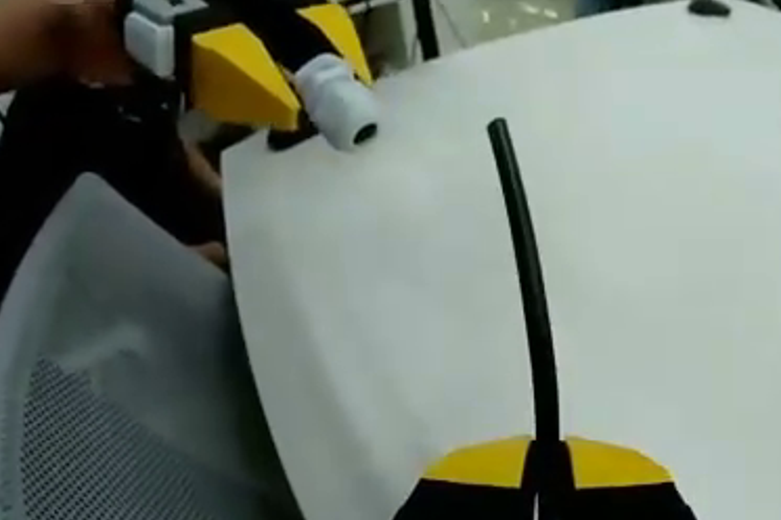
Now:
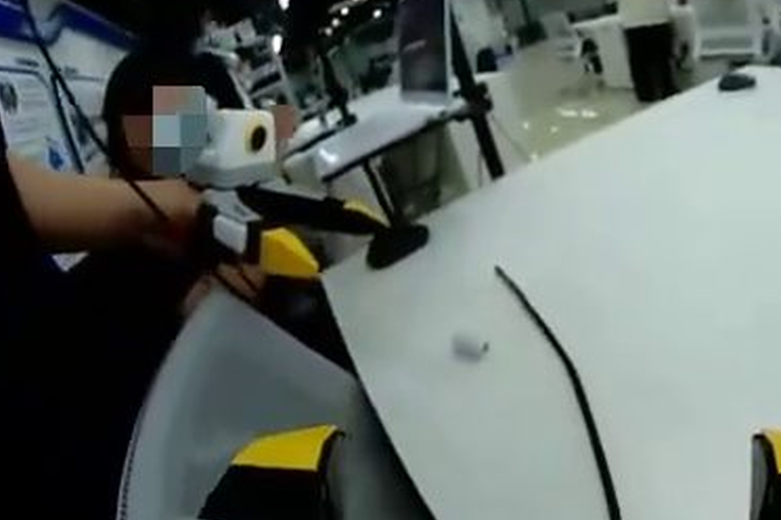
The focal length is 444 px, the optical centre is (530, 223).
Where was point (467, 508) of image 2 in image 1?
[319, 446]
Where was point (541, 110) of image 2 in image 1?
[500, 1]
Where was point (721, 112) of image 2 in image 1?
[684, 34]
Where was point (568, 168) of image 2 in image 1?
[506, 60]
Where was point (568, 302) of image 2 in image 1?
[470, 211]
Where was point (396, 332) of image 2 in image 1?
[283, 222]
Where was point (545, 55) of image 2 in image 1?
out of view
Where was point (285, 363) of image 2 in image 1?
[156, 255]
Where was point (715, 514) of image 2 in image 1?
hidden
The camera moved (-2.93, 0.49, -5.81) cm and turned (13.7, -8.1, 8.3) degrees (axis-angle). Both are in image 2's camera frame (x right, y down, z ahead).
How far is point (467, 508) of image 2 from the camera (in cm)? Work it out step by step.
Same point in image 1: (319, 446)
Lens distortion: too large to triangulate
Estimated depth ≈ 24.7 cm
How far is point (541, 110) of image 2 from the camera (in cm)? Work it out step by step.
Same point in image 1: (500, 1)
Lens distortion: too large to triangulate
Estimated depth ≈ 450.3 cm
